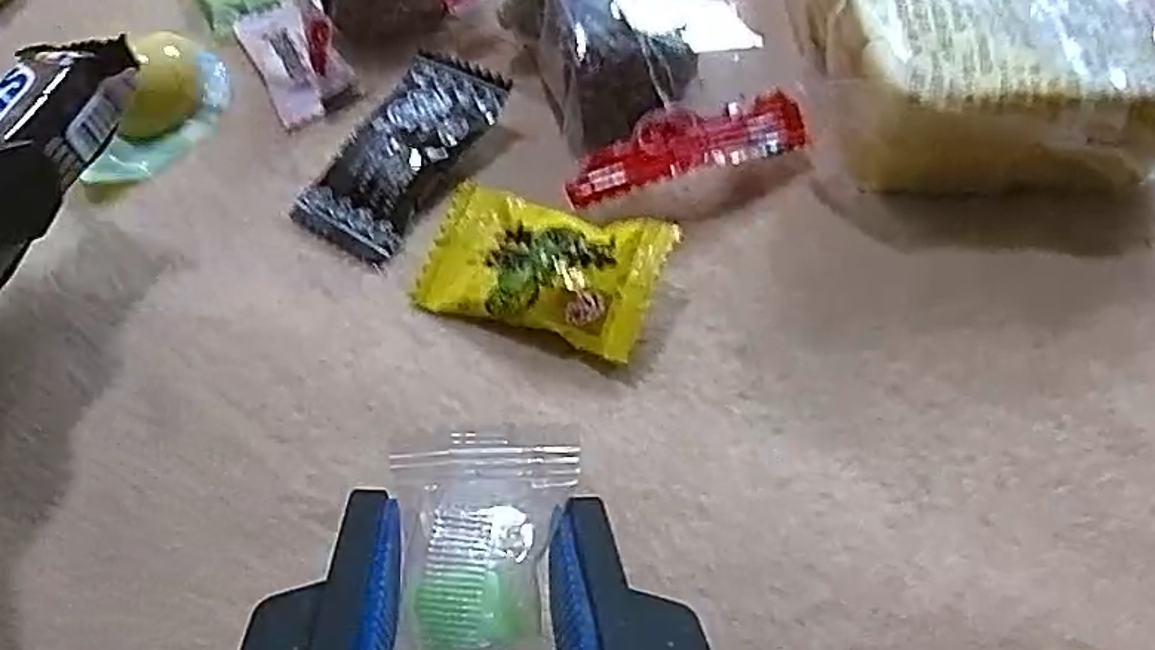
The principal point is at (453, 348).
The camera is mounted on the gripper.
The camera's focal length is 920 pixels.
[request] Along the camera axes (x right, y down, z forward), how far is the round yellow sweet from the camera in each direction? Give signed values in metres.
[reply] (-0.078, -0.052, 0.225)
